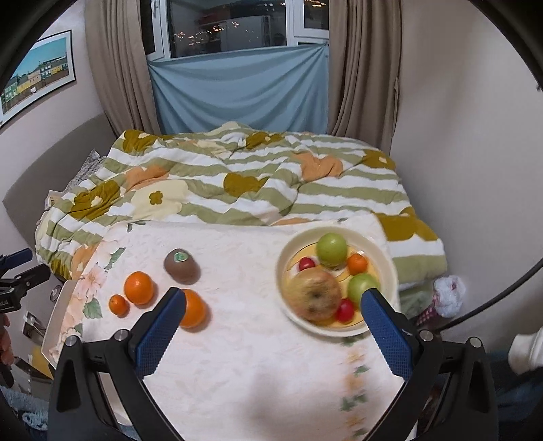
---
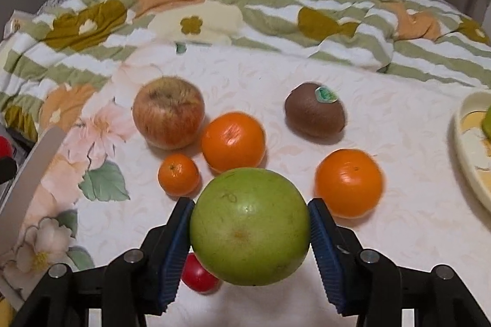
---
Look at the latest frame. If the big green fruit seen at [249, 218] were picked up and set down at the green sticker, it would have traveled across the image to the right.
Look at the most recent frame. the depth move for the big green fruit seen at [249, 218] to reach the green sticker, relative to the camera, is farther
